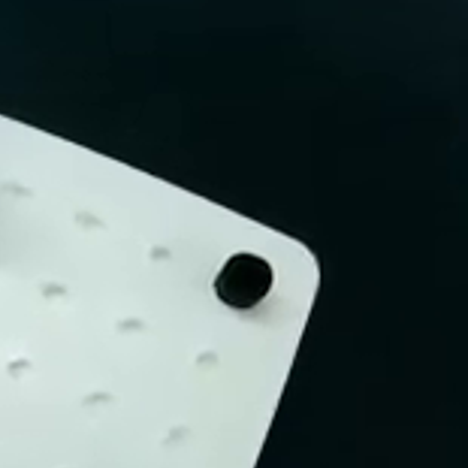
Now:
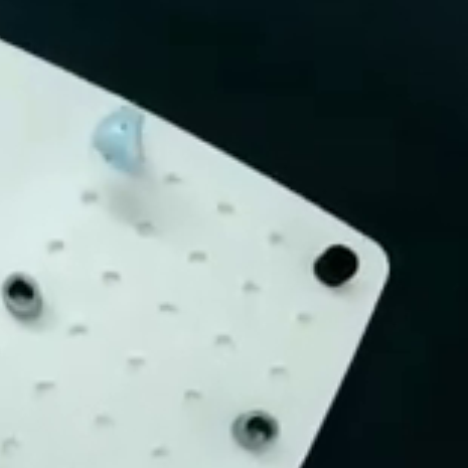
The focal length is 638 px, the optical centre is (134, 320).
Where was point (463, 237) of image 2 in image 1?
[414, 218]
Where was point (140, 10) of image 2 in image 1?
out of view
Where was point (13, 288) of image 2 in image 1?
out of view
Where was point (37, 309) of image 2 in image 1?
out of view
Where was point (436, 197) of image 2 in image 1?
[374, 172]
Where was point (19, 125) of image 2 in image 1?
out of view
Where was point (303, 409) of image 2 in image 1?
out of view
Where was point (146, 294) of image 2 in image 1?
out of view
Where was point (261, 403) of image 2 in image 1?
out of view
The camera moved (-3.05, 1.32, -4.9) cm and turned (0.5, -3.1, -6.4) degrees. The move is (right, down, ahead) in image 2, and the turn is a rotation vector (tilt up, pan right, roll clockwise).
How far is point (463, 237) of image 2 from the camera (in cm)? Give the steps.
Match in image 1: (414, 218)
Lens distortion: too large to triangulate
Depth: about 22.5 cm
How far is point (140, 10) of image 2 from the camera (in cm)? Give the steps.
Match in image 1: out of view, so can't triangulate
Depth: about 23.5 cm
